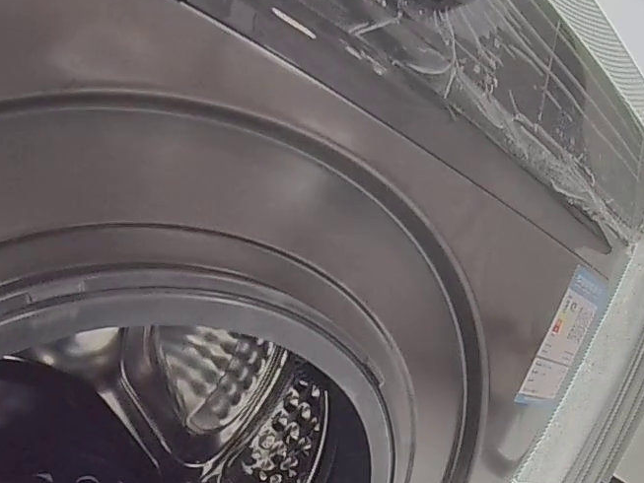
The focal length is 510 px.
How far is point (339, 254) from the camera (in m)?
0.243
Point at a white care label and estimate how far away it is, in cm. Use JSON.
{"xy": [581, 308], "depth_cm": 37.4}
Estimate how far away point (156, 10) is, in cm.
15.9
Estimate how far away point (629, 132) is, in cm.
34.8
